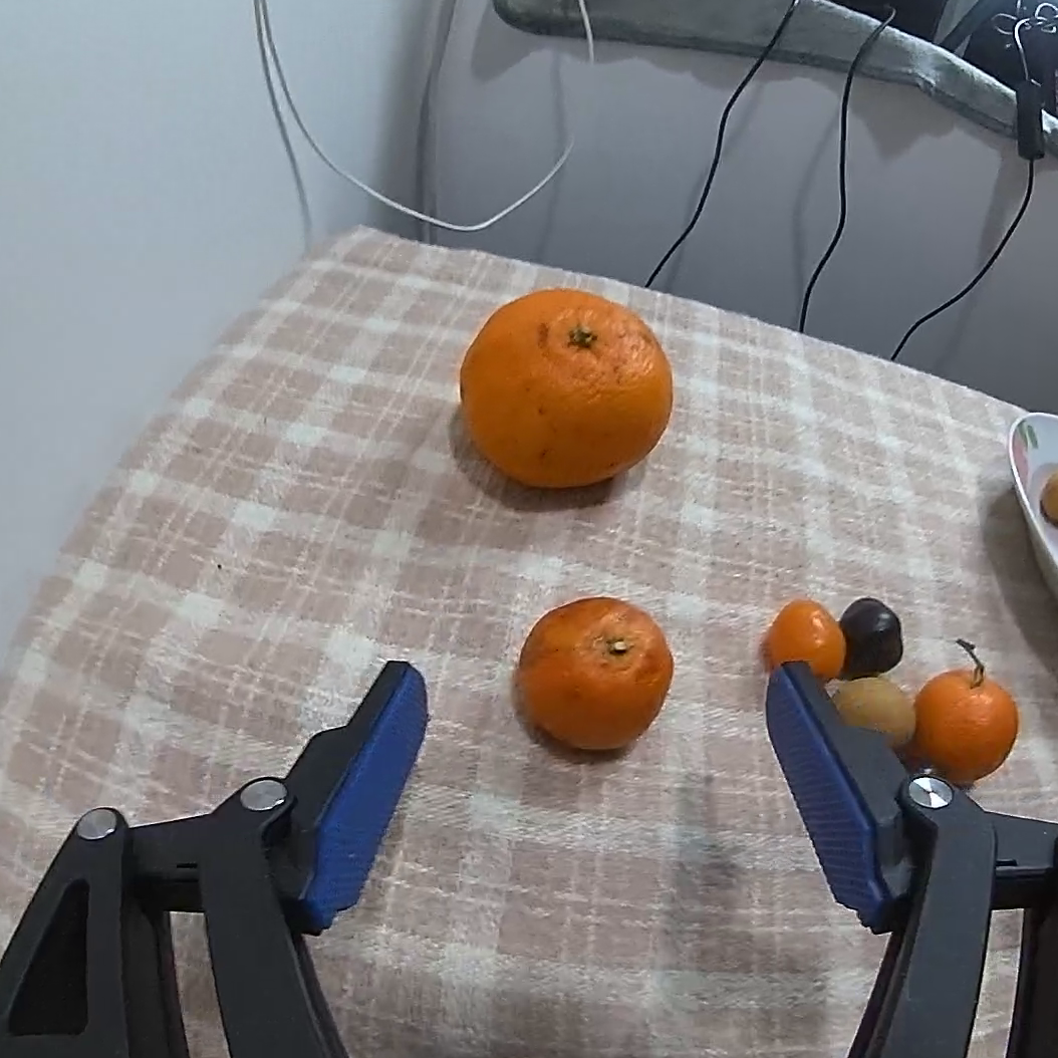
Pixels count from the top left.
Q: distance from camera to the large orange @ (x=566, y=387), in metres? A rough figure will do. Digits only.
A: 0.18
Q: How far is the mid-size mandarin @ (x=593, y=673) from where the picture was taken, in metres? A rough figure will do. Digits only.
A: 0.14
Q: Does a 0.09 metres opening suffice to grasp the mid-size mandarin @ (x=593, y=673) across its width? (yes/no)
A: Yes
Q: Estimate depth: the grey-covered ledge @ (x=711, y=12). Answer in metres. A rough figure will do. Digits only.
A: 0.32
